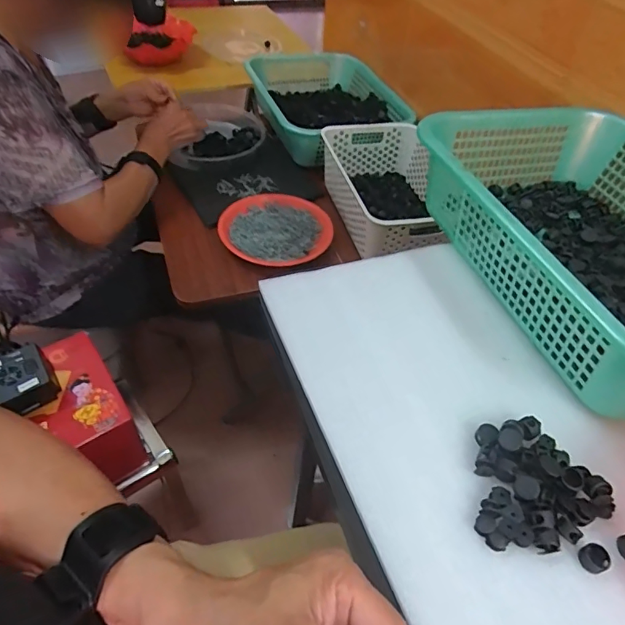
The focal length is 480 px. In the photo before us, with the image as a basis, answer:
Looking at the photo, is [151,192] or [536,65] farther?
[536,65]

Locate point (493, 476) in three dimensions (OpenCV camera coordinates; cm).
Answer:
(13.1, 11.9, 34.2)

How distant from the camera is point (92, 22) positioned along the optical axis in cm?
115.5

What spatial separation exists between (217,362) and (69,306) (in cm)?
38.6

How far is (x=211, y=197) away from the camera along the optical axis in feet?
2.964

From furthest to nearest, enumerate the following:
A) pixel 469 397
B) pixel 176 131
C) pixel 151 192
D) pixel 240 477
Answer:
pixel 240 477 > pixel 176 131 > pixel 151 192 > pixel 469 397

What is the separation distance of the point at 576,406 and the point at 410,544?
0.620ft

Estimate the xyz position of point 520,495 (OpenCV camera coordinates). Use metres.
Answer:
(0.147, 0.128, 0.330)

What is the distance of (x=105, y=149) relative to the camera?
1.029 metres

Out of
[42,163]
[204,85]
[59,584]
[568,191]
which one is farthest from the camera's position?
[204,85]

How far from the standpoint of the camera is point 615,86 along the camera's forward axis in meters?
0.642

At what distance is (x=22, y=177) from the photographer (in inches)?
26.94

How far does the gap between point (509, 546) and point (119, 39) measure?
1326 mm

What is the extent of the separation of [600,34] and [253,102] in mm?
1264

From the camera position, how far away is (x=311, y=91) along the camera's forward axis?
1.317 m

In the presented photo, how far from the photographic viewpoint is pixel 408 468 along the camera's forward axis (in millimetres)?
348

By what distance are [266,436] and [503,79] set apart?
118.9 cm

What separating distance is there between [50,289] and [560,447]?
822 mm

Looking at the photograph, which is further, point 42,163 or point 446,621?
point 42,163

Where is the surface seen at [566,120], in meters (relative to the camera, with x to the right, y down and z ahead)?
(0.319, -0.240, 0.595)

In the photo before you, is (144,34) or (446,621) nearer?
(446,621)

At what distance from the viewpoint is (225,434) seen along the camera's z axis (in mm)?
1138

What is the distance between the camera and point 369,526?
319 mm
